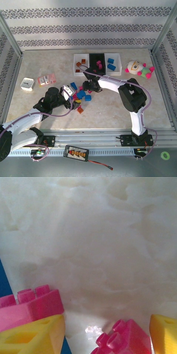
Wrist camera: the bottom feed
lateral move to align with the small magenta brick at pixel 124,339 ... 1 centimetre to the right
